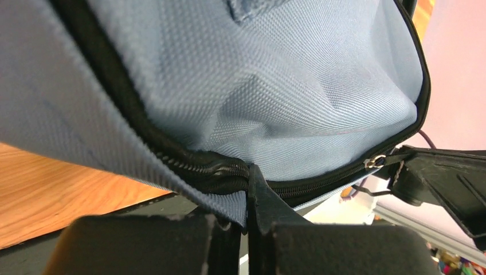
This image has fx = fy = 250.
Operator: left or right of the gripper, the zipper at (189, 166)?
Robot: Left.
